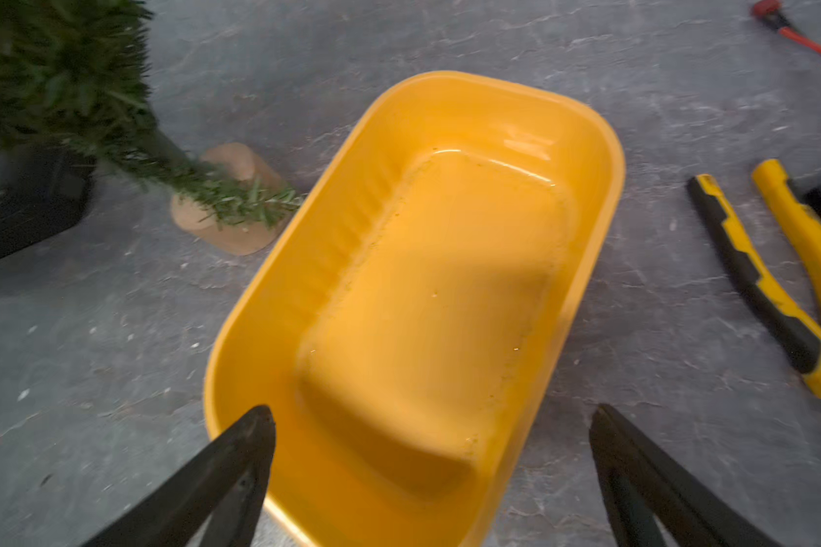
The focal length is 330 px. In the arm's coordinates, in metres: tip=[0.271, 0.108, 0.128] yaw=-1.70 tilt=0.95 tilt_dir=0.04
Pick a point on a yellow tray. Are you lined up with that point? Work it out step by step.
Yellow tray: pixel (393, 333)
Where the gripper would land if lowered straight down: (479, 428)
Error right in the picture ≈ -0.056 m
Error up in the picture ≈ 0.054 m
Picture right, in the arm's axes = (cos(yaw), sin(yaw)) = (cos(-1.70), sin(-1.70)) = (-0.129, -0.992)
Picture up, in the arm's axes = (-sin(yaw), cos(yaw)) = (0.992, -0.129)
Move = error right × picture right + error up × picture up = -0.056 × (-0.129, -0.992) + 0.054 × (0.992, -0.129) = (0.061, 0.049) m
Target = tip + move = (0.271, 0.108) + (0.061, 0.049) = (0.332, 0.157) m
Length of the move = √(0.061² + 0.049²) = 0.078 m
Lined up (within 0.02 m)? 0.078 ≥ 0.02, so no
